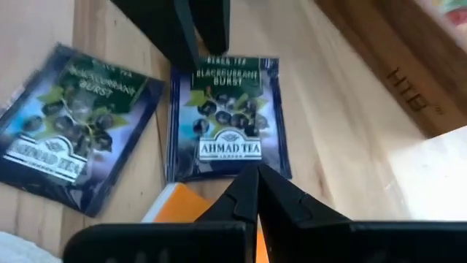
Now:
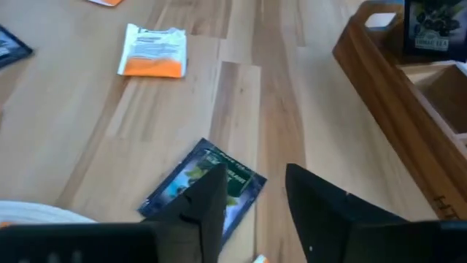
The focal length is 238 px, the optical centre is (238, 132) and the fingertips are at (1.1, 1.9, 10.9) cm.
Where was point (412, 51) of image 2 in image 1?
out of view
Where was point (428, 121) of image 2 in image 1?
out of view
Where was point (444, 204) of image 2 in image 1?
[398, 79]
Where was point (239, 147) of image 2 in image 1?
[122, 49]
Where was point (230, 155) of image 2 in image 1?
[109, 61]
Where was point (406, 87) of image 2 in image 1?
out of view
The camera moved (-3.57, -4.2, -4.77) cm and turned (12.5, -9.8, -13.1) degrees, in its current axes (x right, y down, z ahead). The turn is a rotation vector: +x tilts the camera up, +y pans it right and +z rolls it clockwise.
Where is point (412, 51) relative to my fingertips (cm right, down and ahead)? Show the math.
In image 1: out of view, so can't triangulate
Depth ≈ 24.5 cm
Right of the camera ≈ 18.2 cm
Down from the camera ≈ -8.5 cm
From the fingertips = (right, down, depth) − fingertips = (18.2, -8.5, 24.5) − (1.1, 1.9, 10.9) = (17.1, -10.4, 13.6) cm
Between the fingers? no
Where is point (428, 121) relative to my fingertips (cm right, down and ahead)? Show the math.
In image 1: out of view, so can't triangulate
Depth ≈ 18.9 cm
Right of the camera ≈ 15.3 cm
Down from the camera ≈ -0.9 cm
From the fingertips = (right, down, depth) − fingertips = (15.3, -0.9, 18.9) − (1.1, 1.9, 10.9) = (14.2, -2.8, 8.0) cm
Between the fingers? no
